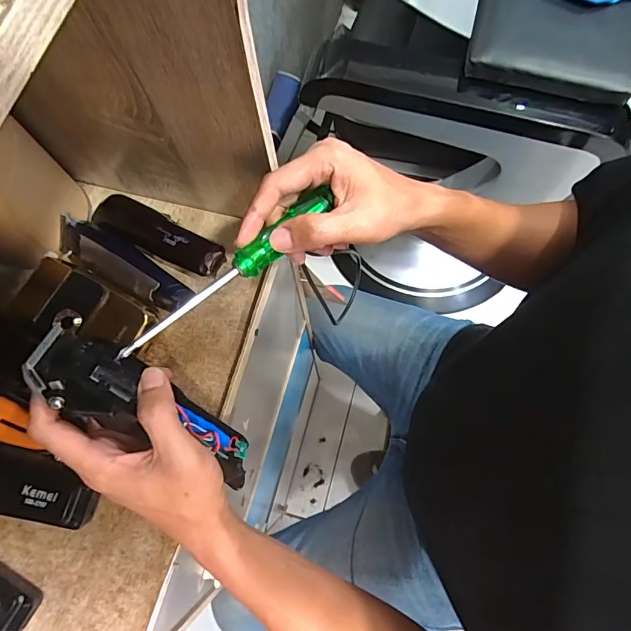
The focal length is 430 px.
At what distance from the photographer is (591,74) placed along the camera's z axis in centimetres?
55.5

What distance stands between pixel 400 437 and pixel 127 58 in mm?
549

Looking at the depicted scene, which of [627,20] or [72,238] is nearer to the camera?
[72,238]

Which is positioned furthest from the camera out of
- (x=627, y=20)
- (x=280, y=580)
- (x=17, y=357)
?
(x=627, y=20)

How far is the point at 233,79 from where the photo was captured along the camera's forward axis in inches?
10.17

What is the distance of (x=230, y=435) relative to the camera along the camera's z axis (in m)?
0.340

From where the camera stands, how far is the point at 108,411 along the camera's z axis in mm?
265

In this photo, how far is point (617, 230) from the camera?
0.301 m

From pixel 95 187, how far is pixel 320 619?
438 millimetres

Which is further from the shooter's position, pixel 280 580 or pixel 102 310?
pixel 102 310

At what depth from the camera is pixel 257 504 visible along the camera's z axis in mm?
1106

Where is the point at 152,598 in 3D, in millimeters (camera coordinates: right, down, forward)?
(-123, 213, 322)

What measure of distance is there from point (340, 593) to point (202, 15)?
1.315 feet

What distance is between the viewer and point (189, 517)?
283mm

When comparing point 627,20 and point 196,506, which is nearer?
point 196,506

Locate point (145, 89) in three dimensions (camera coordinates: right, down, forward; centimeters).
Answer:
(-11.4, -15.2, 28.7)

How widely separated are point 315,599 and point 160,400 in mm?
194

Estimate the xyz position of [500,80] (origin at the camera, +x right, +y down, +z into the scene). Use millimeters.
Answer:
(248, -314, 573)

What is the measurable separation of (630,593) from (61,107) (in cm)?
45.9

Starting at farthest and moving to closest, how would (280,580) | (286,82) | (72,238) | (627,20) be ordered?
(286,82) → (627,20) → (72,238) → (280,580)

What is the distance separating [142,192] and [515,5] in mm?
558

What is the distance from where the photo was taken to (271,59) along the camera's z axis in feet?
3.649

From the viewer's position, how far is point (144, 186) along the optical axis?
0.416 m
